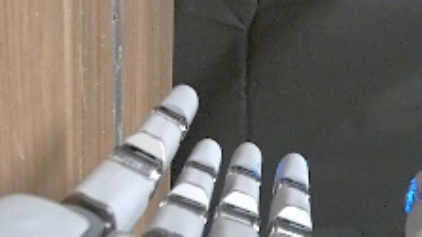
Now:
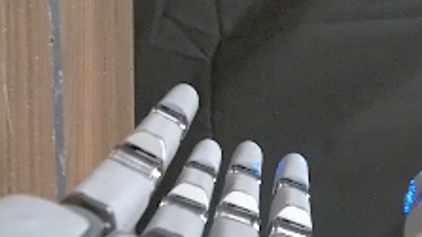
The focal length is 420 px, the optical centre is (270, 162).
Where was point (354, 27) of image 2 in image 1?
[394, 0]
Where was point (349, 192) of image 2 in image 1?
[377, 166]
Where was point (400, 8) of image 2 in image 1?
out of view
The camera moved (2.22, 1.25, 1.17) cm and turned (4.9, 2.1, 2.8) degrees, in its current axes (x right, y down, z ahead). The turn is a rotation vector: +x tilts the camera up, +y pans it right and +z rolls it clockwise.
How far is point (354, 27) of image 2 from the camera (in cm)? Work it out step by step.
Same point in image 1: (394, 0)
Lens distortion: small, but non-square pixels can throw off triangulation
Depth by eye ≈ 58.9 cm
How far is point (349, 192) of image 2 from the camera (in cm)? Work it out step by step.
Same point in image 1: (377, 166)
Lens distortion: small
Corrected for the turn = (377, 166) rotated by (-4.9, -2.1, -2.8) degrees = (362, 197)
Shift in x = 362 - 349 = 13 px
Pixels from centre = 362 - 270 = 92 px
Depth = (focal length * move right - pixels from centre * move ahead) / shift = (420 * 2.22 - 92 * 1.17) / 13 = (932.4 - 107.64) / 13 = 824.76 / 13 = 63.4 cm
